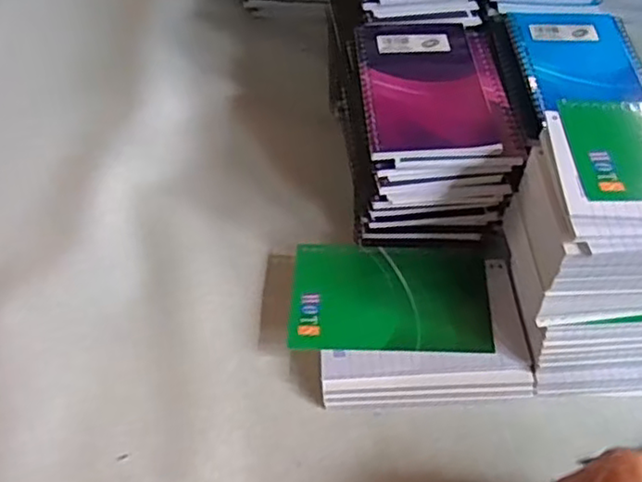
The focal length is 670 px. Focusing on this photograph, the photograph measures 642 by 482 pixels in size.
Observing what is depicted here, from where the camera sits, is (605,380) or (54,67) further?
(54,67)

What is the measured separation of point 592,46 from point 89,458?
1.387 feet

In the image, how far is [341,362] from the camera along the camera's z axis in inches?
16.37

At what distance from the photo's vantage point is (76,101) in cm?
58.6

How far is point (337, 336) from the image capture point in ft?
1.404

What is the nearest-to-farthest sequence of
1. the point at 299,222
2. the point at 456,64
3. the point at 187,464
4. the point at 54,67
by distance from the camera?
the point at 187,464 < the point at 456,64 < the point at 299,222 < the point at 54,67

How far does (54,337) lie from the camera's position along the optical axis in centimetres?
44.9

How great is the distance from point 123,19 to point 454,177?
0.397 meters

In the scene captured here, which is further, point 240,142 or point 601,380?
point 240,142

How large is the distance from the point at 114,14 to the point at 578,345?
517 mm

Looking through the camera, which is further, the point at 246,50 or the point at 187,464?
the point at 246,50

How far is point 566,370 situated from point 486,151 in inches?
5.73

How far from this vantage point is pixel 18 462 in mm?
400

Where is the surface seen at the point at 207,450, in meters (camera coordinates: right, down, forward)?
(-0.064, 0.119, 0.405)

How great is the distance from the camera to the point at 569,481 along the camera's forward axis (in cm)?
32.1

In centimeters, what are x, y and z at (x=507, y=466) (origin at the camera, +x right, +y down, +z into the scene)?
(10.9, 13.2, 39.4)

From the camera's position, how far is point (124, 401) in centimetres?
42.4

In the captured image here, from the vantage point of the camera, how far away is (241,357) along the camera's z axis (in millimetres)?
441

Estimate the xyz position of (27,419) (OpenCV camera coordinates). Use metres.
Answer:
(-0.167, 0.102, 0.416)

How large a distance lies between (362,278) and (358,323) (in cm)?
3.3

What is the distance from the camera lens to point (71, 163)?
21.32 inches

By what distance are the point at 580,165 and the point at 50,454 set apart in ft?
1.101

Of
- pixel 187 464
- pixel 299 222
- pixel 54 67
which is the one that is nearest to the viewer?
pixel 187 464
